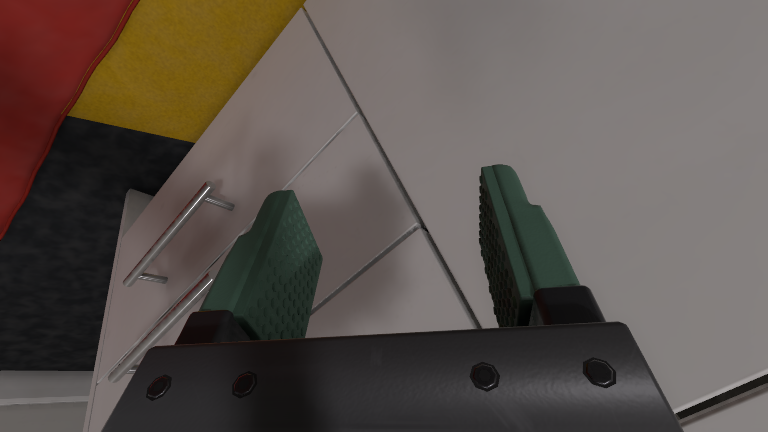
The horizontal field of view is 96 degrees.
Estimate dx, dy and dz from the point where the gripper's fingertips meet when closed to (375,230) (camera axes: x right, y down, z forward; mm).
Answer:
(-9, 10, 127)

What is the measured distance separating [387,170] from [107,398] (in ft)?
1.666

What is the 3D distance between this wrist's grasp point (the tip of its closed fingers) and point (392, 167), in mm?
159

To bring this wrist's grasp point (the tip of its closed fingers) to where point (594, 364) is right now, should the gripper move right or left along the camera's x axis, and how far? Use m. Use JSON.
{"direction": "right", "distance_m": 0.031}

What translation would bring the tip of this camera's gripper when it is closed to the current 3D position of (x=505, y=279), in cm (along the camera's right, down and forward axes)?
(2.8, 1.5, -4.4)

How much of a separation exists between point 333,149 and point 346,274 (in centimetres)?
12.7

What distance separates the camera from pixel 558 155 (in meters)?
0.191

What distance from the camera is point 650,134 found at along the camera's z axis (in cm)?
16.6

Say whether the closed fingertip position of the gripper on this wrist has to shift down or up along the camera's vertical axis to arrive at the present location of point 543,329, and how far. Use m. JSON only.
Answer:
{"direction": "down", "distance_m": 0.020}

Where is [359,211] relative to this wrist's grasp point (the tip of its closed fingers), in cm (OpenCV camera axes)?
(-2.3, -0.4, 14.5)

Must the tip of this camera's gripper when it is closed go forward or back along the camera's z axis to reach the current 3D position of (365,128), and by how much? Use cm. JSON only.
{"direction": "forward", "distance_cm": 17.7}

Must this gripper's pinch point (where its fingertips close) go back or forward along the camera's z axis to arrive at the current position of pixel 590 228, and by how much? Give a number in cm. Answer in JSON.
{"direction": "forward", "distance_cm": 3.7}

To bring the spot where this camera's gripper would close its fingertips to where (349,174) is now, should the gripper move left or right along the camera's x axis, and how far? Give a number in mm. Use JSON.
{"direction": "left", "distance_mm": 33}

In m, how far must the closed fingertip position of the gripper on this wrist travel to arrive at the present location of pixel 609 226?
0.109

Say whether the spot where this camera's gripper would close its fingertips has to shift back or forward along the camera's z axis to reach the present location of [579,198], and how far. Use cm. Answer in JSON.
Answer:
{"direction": "forward", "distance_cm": 4.5}

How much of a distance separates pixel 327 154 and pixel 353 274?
13.0 centimetres

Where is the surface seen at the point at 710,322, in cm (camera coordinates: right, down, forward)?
(12.4, 4.1, 13.2)

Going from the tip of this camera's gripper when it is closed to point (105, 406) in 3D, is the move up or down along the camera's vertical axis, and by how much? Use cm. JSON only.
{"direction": "down", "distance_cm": 25.3}

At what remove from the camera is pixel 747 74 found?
0.493 feet

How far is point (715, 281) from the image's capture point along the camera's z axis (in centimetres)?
13.5
